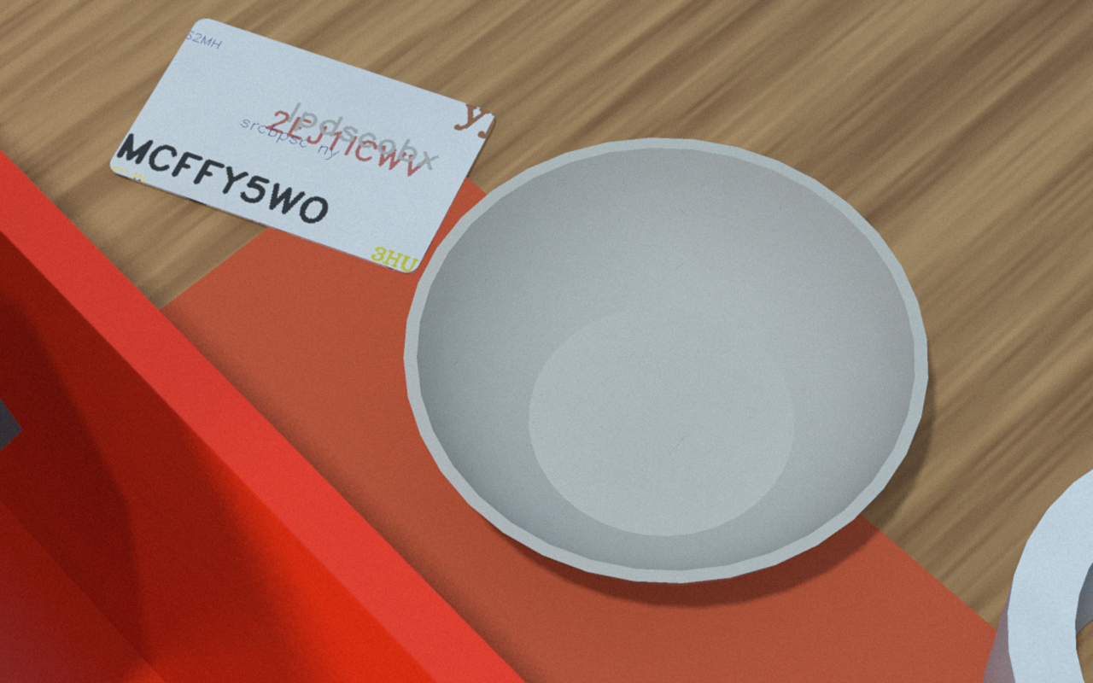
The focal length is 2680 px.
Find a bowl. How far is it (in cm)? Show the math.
Location: (665, 360)
Edge pixels: (404, 350), (928, 372)
Size in pixels = √((928 − 404)² + (372 − 350)²) = 524 px
Physical size ≈ 12.0 cm
Distance = focal length × physical size / size in pixels = 2680 × 12.0 / 524 = 61.4 cm
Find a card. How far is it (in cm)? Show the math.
Location: (304, 144)
Edge pixels: (153, 91), (455, 195)
Size in pixels = √((455 − 153)² + (195 − 91)²) = 319 px
Physical size ≈ 8.6 cm
Distance = focal length × physical size / size in pixels = 2680 × 8.6 / 319 = 72.3 cm
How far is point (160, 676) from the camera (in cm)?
60.6
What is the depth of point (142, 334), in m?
0.458
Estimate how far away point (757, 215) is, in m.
0.648
